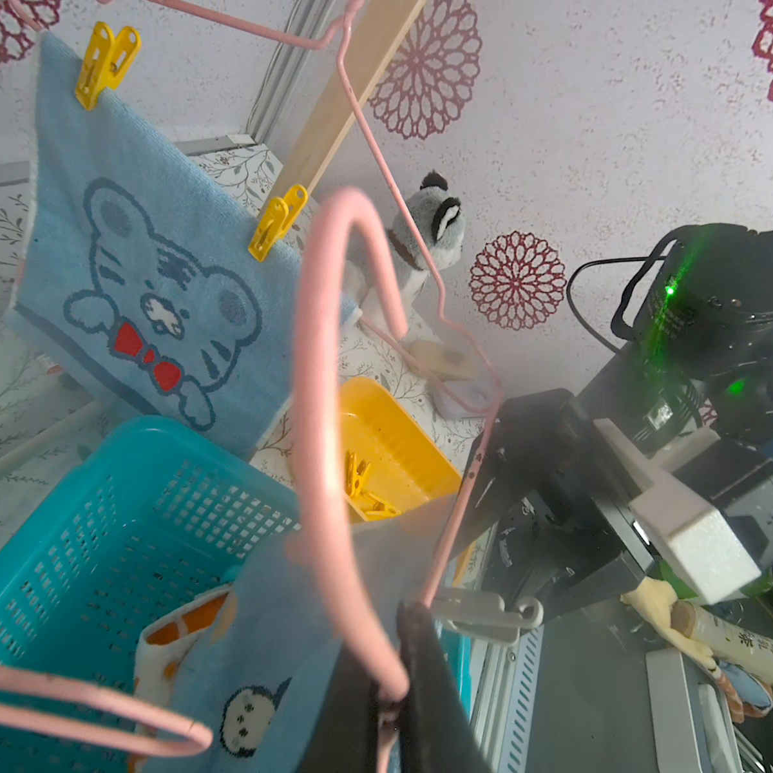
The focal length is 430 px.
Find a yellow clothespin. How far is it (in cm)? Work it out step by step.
Pixel: (111, 55)
Opposite edges: (91, 109), (118, 34)
Size in pixels = sqrt((118 - 91)^2 + (109 - 34)^2) = 80 px
True size: about 4.6 cm
Depth = focal length * true size / size in pixels = 430 * 4.6 / 80 = 24.7 cm
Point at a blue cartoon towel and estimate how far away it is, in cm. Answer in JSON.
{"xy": [145, 299], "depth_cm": 35.4}
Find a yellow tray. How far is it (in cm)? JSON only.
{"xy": [415, 476], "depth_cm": 59.8}
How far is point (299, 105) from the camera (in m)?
0.774
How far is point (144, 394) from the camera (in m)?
0.396
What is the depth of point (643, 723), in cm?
65.2
